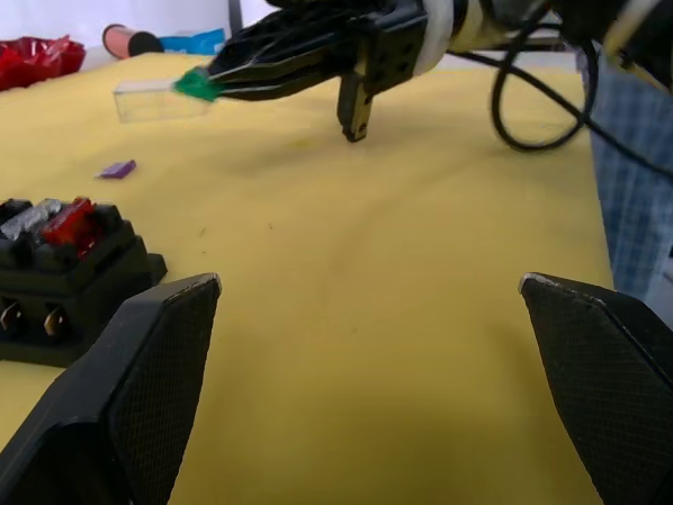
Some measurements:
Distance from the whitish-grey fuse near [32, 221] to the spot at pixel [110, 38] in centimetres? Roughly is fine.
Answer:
roughly 65cm
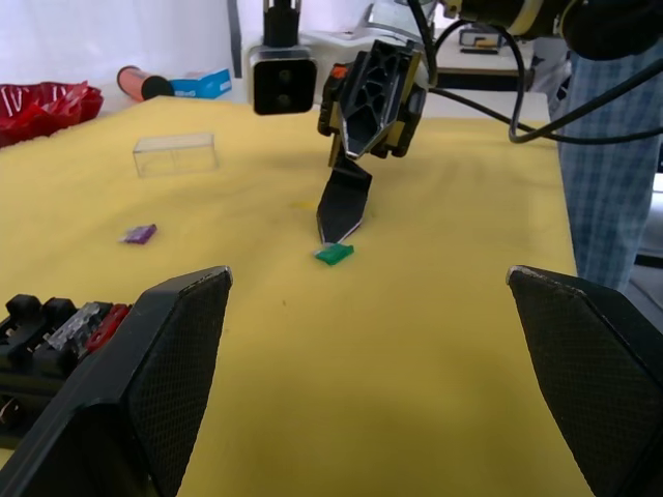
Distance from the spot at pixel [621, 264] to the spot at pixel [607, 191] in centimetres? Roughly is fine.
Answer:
roughly 17cm
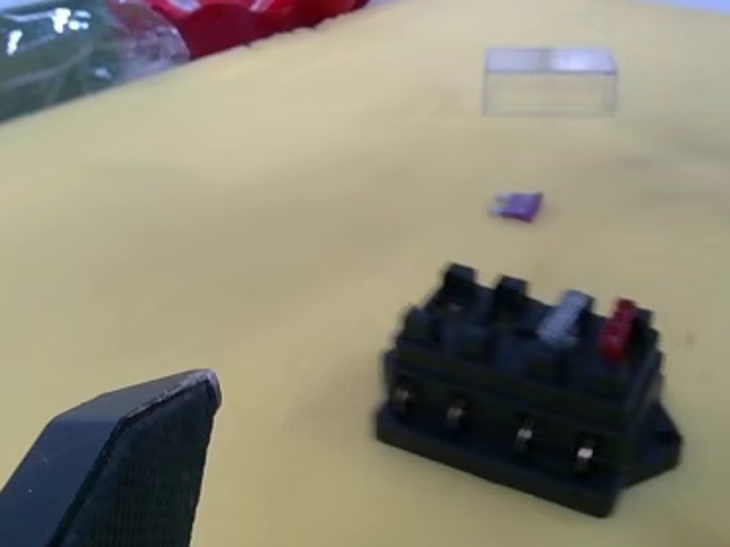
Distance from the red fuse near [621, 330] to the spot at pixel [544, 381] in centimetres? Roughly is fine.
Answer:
roughly 2cm
